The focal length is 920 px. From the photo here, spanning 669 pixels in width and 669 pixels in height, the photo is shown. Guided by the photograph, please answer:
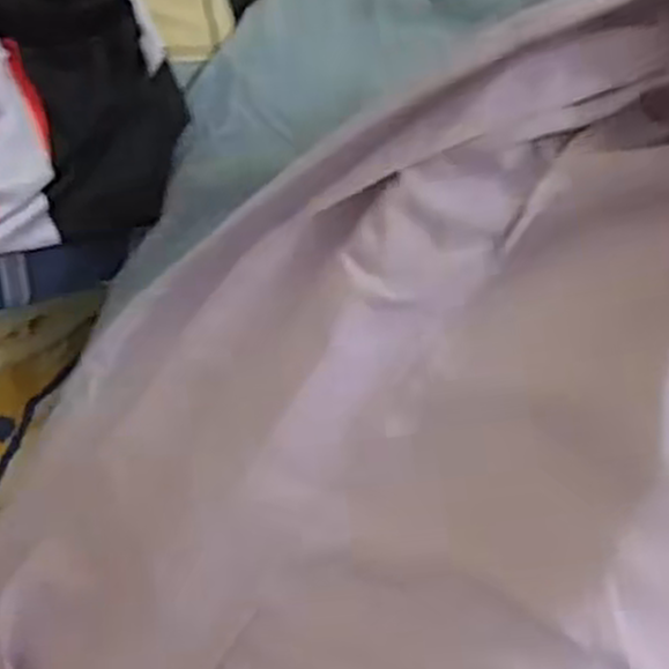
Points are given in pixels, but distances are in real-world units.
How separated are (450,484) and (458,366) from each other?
5.9 cm

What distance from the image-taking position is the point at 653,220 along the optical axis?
0.467 meters

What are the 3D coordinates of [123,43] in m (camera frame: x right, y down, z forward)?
(-0.125, -0.170, 0.565)

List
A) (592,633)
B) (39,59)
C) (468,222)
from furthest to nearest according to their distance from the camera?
(39,59) → (468,222) → (592,633)

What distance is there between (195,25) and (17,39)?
12.2 centimetres

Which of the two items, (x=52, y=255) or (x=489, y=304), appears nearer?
(x=489, y=304)

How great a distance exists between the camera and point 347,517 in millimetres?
437

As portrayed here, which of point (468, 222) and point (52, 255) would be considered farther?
point (52, 255)

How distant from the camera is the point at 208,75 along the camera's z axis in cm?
60.0

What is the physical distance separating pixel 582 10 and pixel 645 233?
0.372ft

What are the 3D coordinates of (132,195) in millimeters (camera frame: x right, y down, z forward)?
(-124, -83, 580)

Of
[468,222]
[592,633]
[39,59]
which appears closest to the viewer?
[592,633]

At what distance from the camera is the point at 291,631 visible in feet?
1.388

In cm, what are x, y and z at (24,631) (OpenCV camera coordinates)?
(-16.9, 16.3, 49.3)

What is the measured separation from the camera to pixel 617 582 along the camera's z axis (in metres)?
0.428

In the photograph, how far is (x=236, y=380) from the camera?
455 mm

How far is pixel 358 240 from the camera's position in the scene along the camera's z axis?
471 millimetres

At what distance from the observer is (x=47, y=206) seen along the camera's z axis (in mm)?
546

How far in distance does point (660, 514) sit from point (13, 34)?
0.425m

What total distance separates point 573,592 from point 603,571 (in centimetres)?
1.7

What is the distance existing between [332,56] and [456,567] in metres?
0.332

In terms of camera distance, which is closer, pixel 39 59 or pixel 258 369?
pixel 258 369

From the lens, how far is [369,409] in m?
0.451
